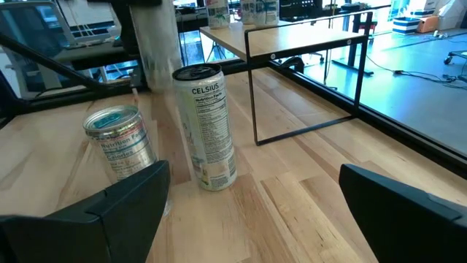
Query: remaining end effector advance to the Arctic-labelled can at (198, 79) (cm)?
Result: 14.6 cm
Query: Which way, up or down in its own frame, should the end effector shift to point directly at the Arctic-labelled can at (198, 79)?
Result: up
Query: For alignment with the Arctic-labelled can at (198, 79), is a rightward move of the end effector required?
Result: no
